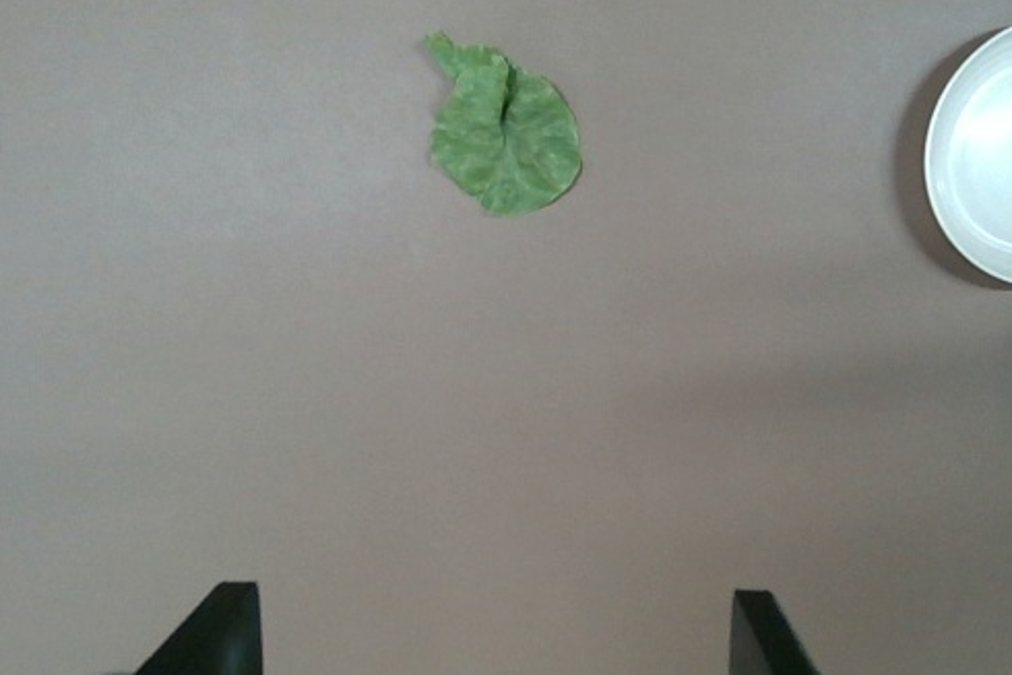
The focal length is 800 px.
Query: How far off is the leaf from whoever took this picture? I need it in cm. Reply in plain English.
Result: 61.1 cm.
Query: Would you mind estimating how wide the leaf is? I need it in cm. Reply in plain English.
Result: 10.5 cm, roughly.
